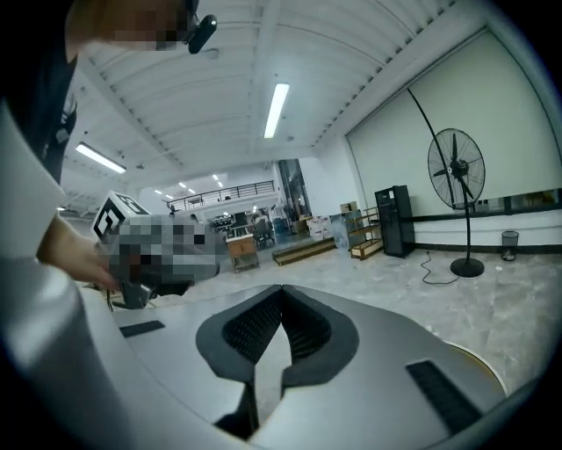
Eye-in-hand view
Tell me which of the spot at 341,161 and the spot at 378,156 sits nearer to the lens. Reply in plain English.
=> That's the spot at 378,156.
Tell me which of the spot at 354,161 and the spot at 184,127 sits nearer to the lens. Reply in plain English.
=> That's the spot at 184,127.
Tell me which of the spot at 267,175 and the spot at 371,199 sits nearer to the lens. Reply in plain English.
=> That's the spot at 371,199.
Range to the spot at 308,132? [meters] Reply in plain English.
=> The depth is 2.96 m.
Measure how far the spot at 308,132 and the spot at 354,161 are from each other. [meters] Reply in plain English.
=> Around 1.33 m.
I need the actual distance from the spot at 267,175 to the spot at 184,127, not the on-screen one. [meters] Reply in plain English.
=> The distance is about 3.88 m.
